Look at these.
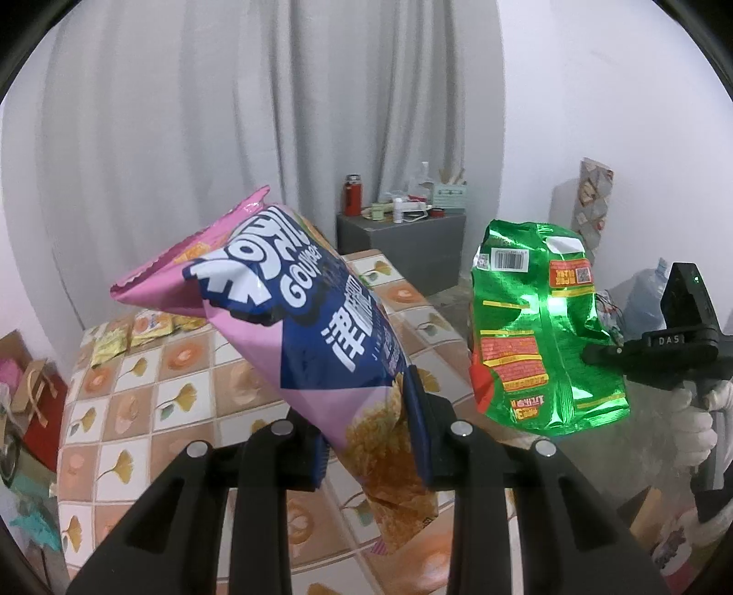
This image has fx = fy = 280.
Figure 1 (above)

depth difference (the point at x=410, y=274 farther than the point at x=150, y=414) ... 0.977 metres
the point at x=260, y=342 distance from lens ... 0.070 metres
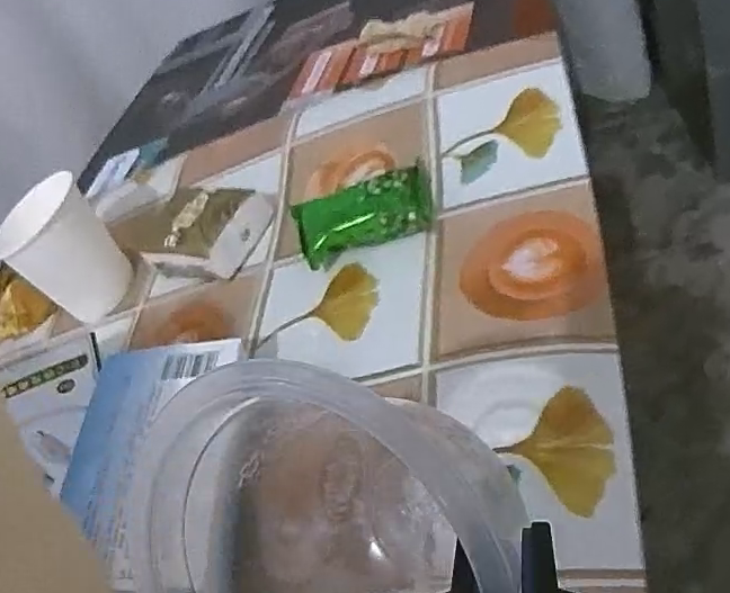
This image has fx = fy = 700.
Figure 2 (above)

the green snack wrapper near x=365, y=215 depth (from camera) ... 0.360 metres
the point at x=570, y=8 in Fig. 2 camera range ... 1.016 metres
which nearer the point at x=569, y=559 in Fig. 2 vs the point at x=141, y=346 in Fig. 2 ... the point at x=569, y=559 in Fig. 2
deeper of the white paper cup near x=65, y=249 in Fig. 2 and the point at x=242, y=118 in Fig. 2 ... the point at x=242, y=118 in Fig. 2
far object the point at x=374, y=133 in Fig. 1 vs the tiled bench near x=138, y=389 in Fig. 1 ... the point at x=374, y=133 in Fig. 1
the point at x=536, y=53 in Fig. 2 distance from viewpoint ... 0.402 metres
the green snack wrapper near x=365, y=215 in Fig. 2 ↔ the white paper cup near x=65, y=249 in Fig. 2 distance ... 0.196 metres
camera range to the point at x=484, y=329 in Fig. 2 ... 0.297 metres
